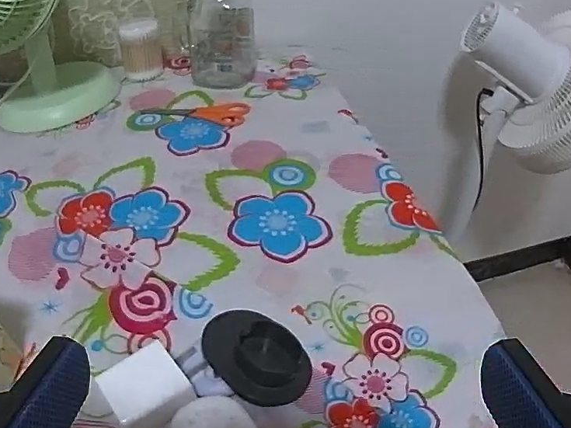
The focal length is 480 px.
**Which direction, right or left, gets the white floor fan over to the black round lid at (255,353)?**
left

**Is the black round lid narrow enough to grasp if the fingers open to 2.8 cm? (yes/no)**
no

**The white floor fan is fixed in place. Closer to the camera or farther from it: which way does the black round lid have to go to reach it?**
farther

**To bring the black round lid over to the white floor fan, does the robot need to move it down or up in the image?**
up

